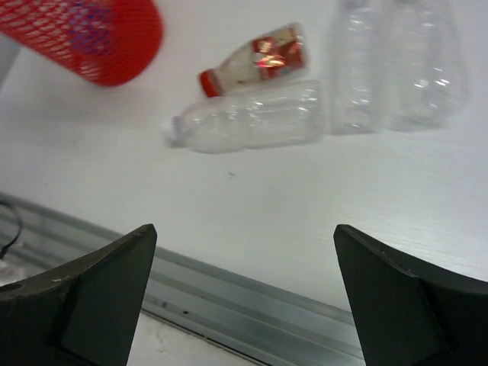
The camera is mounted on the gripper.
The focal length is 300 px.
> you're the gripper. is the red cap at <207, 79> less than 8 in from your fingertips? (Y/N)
N
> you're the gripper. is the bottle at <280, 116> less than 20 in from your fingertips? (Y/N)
Y
